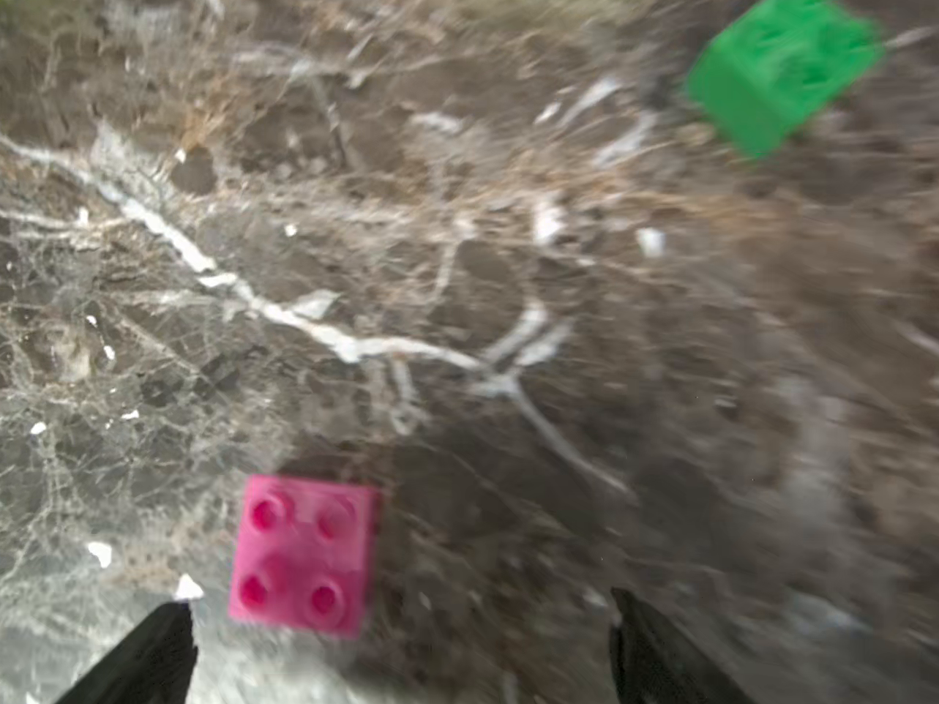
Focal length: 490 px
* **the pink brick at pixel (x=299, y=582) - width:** 3.2 centimetres
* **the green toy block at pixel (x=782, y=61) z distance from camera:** 13.6 centimetres
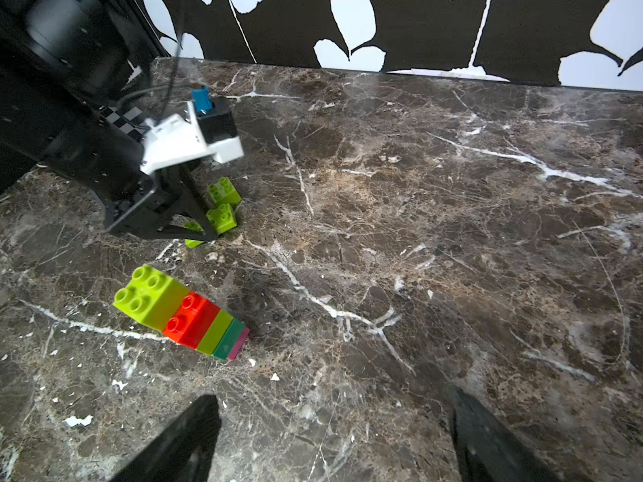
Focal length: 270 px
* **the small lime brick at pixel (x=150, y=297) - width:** 3.5 centimetres
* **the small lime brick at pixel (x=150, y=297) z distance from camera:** 17.8 centimetres
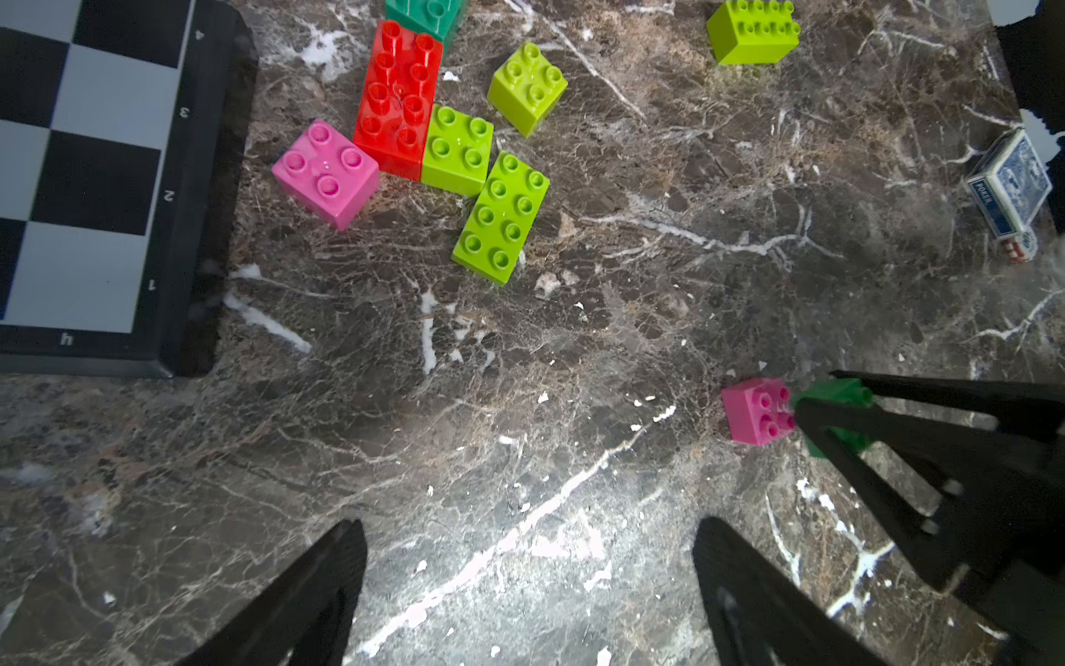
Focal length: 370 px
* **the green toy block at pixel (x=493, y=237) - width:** 3.1 centimetres
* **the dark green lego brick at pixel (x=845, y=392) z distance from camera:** 19.5 centimetres
